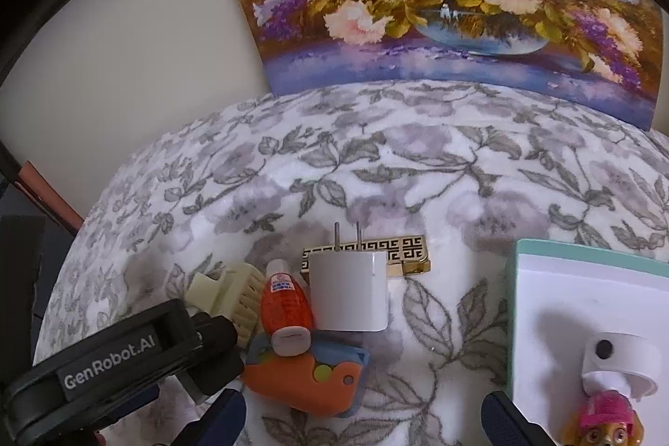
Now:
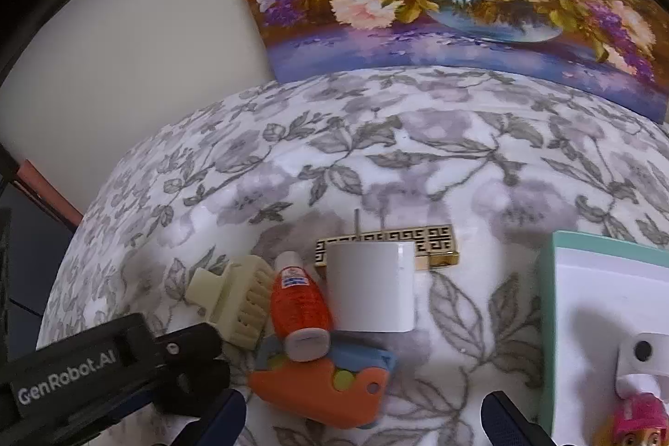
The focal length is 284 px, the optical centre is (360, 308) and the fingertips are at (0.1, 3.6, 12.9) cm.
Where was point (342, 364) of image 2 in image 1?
[322, 359]
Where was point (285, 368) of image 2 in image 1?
[272, 362]
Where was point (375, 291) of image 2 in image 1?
[351, 295]
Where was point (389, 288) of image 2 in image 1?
[363, 293]
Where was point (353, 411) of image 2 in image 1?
[331, 401]
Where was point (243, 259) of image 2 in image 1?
[237, 266]
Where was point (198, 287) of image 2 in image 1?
[197, 290]
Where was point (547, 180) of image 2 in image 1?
[520, 191]
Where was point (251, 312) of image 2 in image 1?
[244, 315]
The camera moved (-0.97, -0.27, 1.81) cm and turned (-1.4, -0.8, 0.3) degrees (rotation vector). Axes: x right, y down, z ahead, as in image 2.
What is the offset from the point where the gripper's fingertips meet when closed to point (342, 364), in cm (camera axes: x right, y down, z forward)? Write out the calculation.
Same point in image 1: (322, 359)
Lens distortion: small
With the camera's turn undone = (322, 359) rotated by (1.4, 0.8, -0.3) degrees = (326, 352)
Disparity in x = 326 - 342 = -16 px
Pixels from centre = 326 - 360 = -34 px
Depth = (focal length * move right - pixels from centre * move ahead) / disparity = (284 * (-0.97) - (-34) * 1.81) / (-16) = (-275.48 - (-61.54)) / (-16) = -213.94 / (-16) = 13.4 cm
Right of the camera = (x - centre x) * depth / focal length = (342 - 360) * 13.4 / 284 = -0.8 cm
Down from the camera = (y - centre y) * depth / focal length = (364 - 308) * 13.4 / 284 = 2.6 cm
Offset = (right, down, depth) - fingertips = (-0.8, 2.6, 13.4) - (0.1, 3.6, 12.9) = (-0.9, -1.0, 0.5) cm
Between the fingers? maybe
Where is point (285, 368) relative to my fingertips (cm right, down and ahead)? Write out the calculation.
Same point in image 1: (272, 362)
Lens distortion: small
With the camera's turn undone = (272, 362) rotated by (1.4, 0.8, -0.3) degrees = (277, 355)
Disparity in y = 355 - 368 = -13 px
Pixels from centre = 355 - 308 = 47 px
Depth = (focal length * move down - pixels from centre * move ahead) / disparity = (284 * (-0.27) - 47 * 1.81) / (-13) = (-76.68 - 85.07) / (-13) = -161.75 / (-13) = 12.4 cm
Right of the camera ~ -3.5 cm
Down from the camera ~ 2.7 cm
Offset = (right, down, depth) - fingertips = (-3.5, 2.7, 12.4) - (0.1, 3.6, 12.9) = (-3.6, -0.9, -0.5) cm
Between the fingers? maybe
